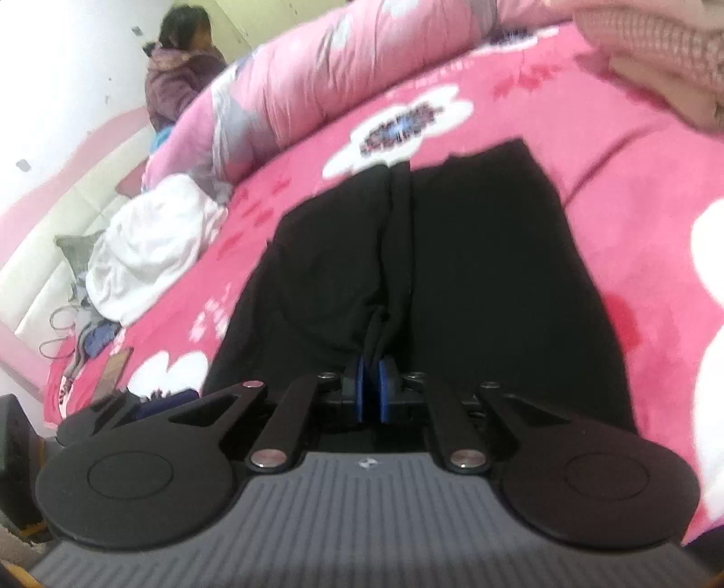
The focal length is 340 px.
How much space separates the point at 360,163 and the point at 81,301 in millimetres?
689

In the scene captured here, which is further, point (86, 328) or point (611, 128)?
point (86, 328)

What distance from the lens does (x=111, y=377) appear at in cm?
39.6

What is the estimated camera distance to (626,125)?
222 mm

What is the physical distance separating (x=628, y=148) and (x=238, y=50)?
2.393 metres

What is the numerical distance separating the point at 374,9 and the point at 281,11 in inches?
66.46

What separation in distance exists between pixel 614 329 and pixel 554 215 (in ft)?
0.266

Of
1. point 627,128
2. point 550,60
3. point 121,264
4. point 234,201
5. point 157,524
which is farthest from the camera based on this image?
point 234,201

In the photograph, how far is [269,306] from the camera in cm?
23.5

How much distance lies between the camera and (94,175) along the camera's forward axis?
1081 millimetres

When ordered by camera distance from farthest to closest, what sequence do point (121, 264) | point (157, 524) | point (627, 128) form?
point (121, 264) → point (627, 128) → point (157, 524)

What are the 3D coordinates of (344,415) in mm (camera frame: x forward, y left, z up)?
(89, 7, -38)

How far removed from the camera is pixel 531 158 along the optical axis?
0.241 m

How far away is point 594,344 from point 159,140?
1.100 metres

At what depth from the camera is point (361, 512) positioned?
1.71 inches

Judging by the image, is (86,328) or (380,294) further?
(86,328)

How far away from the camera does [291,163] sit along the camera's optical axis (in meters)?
0.628

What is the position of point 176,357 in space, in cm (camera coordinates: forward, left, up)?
(33.8, 22.3, -9.0)

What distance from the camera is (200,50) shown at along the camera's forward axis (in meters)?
0.858

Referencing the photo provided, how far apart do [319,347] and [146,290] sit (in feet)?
1.720

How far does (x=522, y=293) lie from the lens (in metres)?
0.149

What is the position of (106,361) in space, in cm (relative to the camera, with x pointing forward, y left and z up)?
(47.2, 48.9, -15.2)

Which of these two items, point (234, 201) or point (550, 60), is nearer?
point (550, 60)
